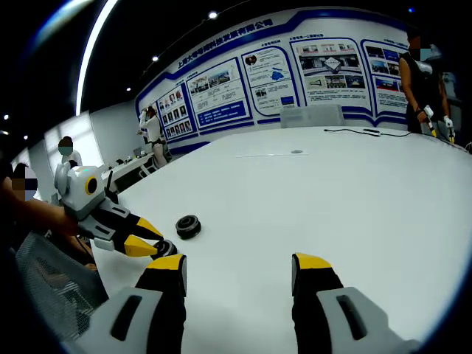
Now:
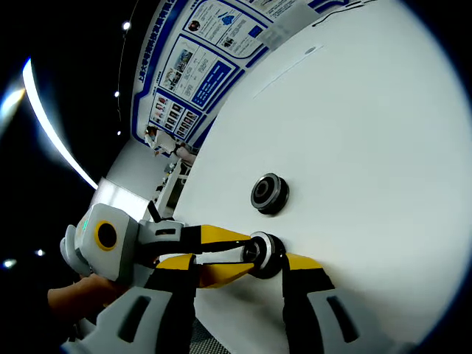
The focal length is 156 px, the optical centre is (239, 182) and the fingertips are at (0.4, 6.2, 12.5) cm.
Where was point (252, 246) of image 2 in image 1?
[161, 244]
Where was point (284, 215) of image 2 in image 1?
[187, 242]
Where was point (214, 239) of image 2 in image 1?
[144, 226]
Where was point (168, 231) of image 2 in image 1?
[120, 210]
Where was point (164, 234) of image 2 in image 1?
[117, 211]
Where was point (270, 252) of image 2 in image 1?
[168, 253]
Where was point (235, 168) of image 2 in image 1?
[182, 198]
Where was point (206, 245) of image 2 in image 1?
[138, 226]
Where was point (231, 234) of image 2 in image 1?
[154, 230]
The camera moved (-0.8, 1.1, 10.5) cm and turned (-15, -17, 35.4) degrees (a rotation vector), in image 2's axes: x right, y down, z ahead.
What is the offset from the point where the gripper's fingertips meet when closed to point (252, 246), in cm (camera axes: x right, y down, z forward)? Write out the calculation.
Same point in image 1: (161, 244)
Lens distortion: too large to triangulate
Depth by eye ≈ 13.4 cm
Right of the camera ≈ 1.2 cm
Down from the camera ≈ 5.8 cm
From the fingertips = (right, down, depth) - fingertips = (1.2, 5.8, 13.4) - (0.4, 6.2, 12.5) = (0.8, -0.4, 0.9) cm
Between the fingers? maybe
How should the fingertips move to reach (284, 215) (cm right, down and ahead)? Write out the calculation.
Same point in image 1: (187, 242)
Lens distortion: too large to triangulate
Depth by eye ≈ 14.9 cm
Right of the camera ≈ 4.5 cm
Down from the camera ≈ 3.3 cm
From the fingertips = (right, down, depth) - fingertips = (4.5, 3.3, 14.9) - (0.4, 6.2, 12.5) = (4.1, -2.9, 2.4) cm
Between the fingers? no
